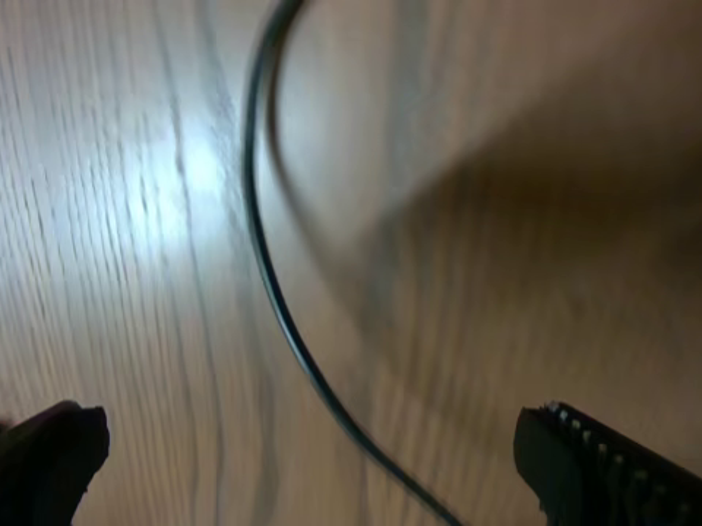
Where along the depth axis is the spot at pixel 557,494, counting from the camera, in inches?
The spot at pixel 557,494 sits about 3.7 in away.
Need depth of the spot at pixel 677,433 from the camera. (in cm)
Depth: 16.9 cm.
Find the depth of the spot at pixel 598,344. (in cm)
Close to 16.3 cm.
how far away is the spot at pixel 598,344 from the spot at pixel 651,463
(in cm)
About 9.6 cm apart.
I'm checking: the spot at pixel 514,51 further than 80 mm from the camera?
Yep.
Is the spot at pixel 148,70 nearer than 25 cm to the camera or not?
Yep.
